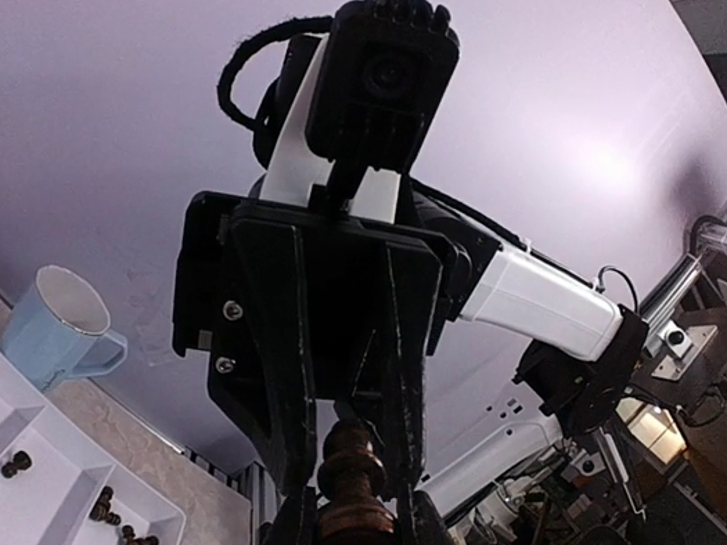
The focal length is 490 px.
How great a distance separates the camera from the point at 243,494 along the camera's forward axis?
58.9cm

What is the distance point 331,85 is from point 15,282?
571 millimetres

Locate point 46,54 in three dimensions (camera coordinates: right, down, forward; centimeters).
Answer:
(-37.1, -25.7, 45.0)

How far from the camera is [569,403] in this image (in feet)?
1.313

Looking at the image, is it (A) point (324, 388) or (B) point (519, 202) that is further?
(B) point (519, 202)

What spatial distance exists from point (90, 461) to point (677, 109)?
865mm

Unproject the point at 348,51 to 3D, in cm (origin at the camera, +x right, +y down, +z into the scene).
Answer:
(-0.4, -5.9, 12.3)

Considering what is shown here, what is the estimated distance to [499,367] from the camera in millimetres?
664

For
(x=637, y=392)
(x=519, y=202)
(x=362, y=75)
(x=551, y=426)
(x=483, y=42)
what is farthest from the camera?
(x=637, y=392)

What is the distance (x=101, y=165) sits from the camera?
0.500m

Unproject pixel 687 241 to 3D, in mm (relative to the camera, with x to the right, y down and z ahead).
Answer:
(525, -50, 673)

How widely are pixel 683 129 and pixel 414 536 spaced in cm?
77.4

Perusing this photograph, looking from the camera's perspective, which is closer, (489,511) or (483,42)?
(483,42)

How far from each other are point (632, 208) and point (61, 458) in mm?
761

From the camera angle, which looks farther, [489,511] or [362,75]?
[489,511]

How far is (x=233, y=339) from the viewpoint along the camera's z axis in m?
0.156

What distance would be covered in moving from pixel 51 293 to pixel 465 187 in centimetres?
46.9

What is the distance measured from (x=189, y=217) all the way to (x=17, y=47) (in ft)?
1.689

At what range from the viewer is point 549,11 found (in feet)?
1.767

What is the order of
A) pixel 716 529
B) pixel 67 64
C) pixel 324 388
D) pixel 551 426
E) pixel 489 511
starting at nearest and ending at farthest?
pixel 324 388, pixel 551 426, pixel 67 64, pixel 489 511, pixel 716 529

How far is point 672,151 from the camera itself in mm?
624

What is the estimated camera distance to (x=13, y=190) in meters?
0.483

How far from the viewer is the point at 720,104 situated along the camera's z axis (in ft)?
2.037
